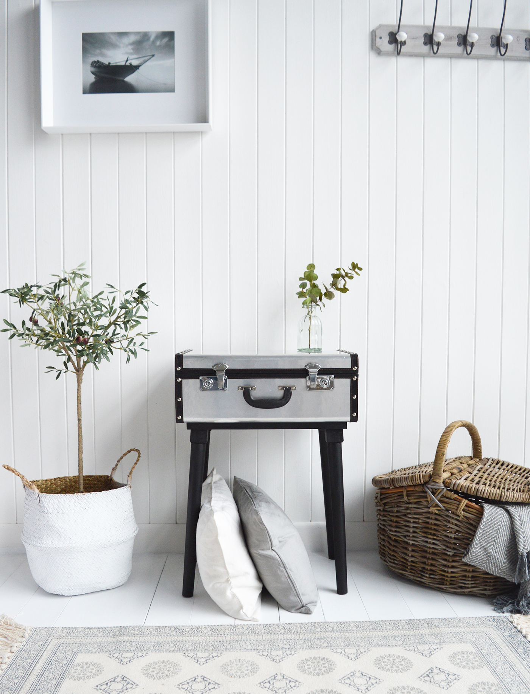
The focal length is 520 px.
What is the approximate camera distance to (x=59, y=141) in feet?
6.39

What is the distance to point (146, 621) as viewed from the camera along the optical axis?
1479 mm

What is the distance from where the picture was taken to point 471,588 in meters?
1.61

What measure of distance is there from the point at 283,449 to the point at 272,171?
1063 millimetres

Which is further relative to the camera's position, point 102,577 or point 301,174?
point 301,174

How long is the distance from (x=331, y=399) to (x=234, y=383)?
0.30 meters

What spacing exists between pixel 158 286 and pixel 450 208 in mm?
1163

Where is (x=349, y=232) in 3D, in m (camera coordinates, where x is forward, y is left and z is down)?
(1.98, -0.33, -0.44)

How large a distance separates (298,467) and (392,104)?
143 centimetres

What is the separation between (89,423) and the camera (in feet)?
6.50

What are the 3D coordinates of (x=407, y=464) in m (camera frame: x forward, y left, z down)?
(2.02, -0.56, 0.46)

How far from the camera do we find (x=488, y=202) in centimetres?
200

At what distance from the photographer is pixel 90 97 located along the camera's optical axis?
6.32 ft

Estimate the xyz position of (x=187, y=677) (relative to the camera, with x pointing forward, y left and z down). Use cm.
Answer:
(122, 18, 78)

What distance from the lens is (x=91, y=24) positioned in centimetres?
191

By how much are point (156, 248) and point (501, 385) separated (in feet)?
4.74

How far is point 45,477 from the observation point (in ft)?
6.54

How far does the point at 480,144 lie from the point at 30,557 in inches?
85.9

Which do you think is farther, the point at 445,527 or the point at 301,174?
the point at 301,174

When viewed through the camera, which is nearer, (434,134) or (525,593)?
(525,593)

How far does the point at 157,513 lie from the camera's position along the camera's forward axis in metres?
1.99
